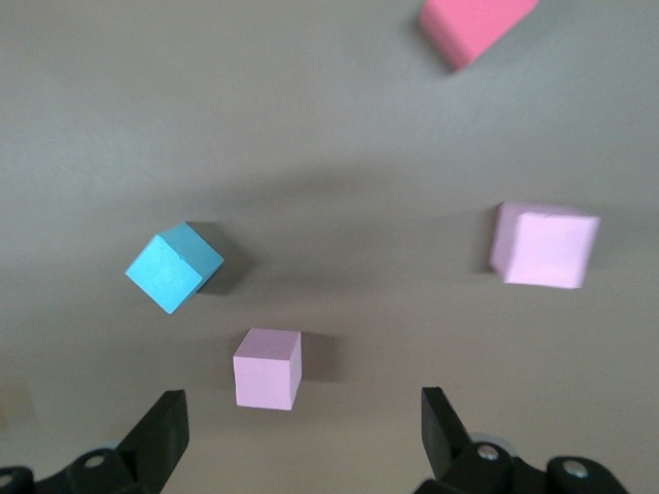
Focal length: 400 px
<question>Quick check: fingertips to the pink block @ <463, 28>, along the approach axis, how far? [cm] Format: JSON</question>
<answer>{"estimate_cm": 15.3}</answer>
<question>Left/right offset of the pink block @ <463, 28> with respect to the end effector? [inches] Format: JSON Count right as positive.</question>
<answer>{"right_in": 4.3}</answer>
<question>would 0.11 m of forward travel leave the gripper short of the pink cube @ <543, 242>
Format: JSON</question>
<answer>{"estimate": true}</answer>
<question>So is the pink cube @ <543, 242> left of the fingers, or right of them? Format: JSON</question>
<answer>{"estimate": "right"}</answer>
